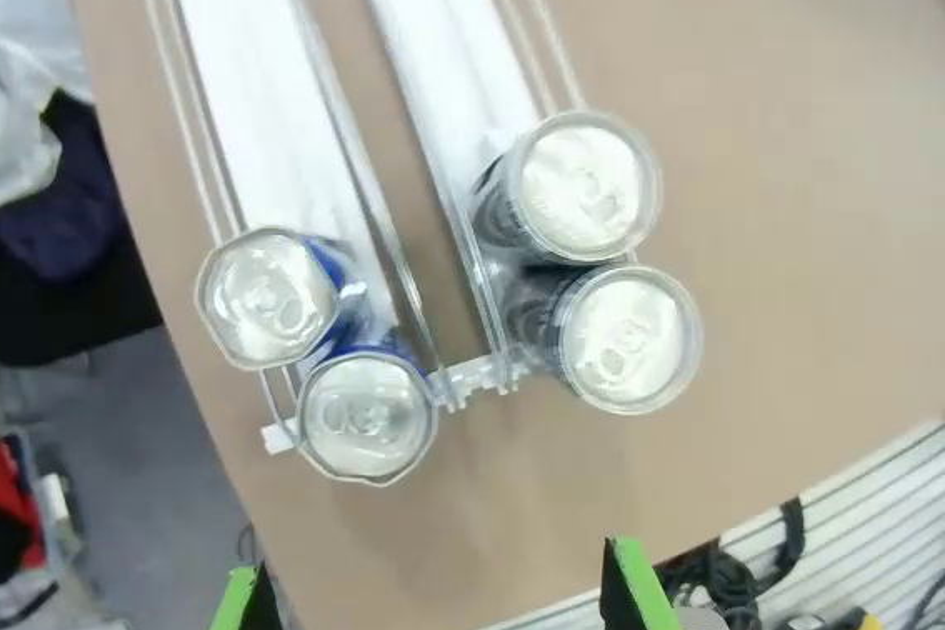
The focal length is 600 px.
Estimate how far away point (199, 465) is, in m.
1.31
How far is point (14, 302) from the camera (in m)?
0.81
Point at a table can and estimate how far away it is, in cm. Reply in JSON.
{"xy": [572, 197], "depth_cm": 19.9}
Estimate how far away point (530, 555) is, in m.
0.39
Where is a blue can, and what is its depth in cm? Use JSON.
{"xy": [280, 292], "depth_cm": 20.4}
